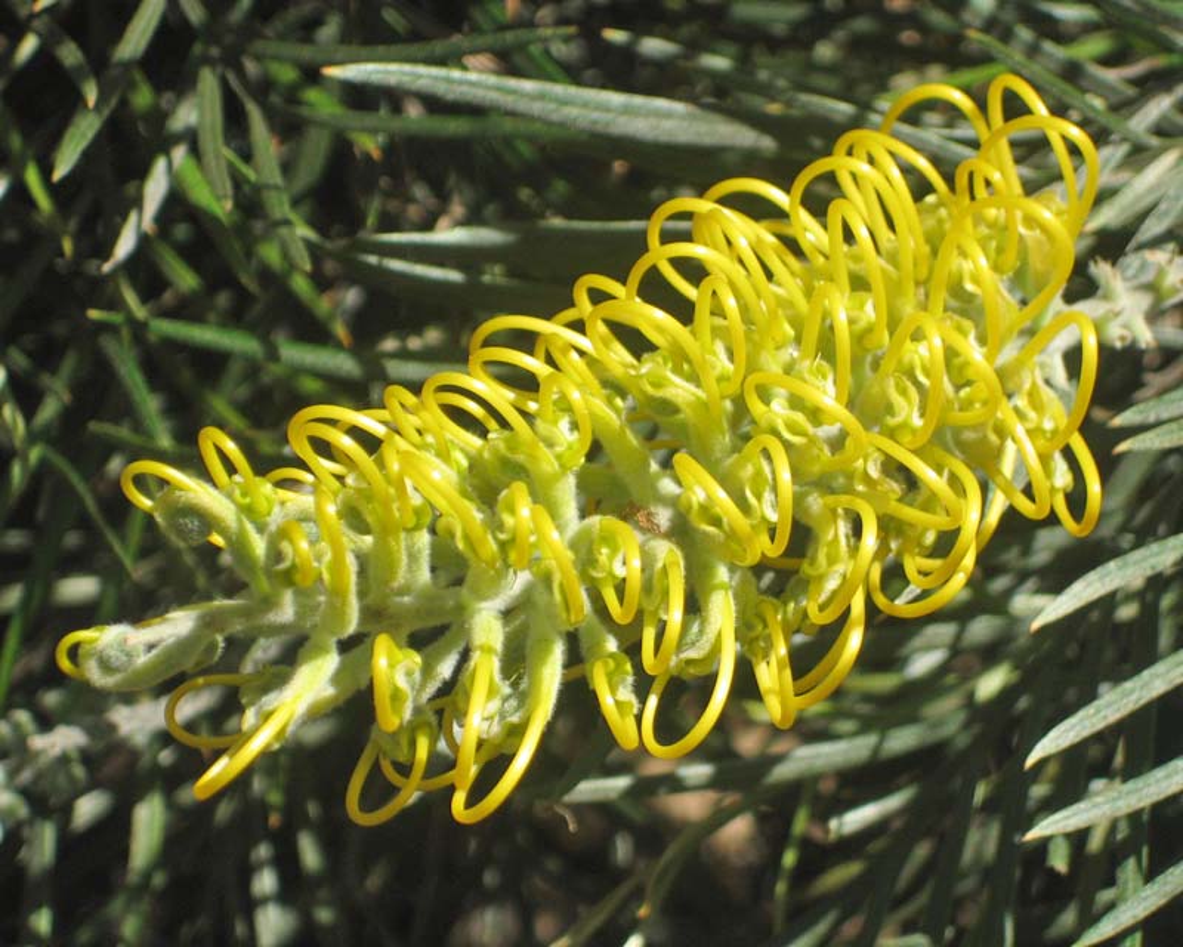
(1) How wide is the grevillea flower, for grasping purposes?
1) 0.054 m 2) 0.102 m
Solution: 1) 0.054 m
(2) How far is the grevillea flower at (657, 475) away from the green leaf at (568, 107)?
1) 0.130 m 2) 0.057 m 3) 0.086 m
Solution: 2) 0.057 m
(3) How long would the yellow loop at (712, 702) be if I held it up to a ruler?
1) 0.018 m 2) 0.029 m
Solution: 1) 0.018 m
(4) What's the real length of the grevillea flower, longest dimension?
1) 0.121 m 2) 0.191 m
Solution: 1) 0.121 m
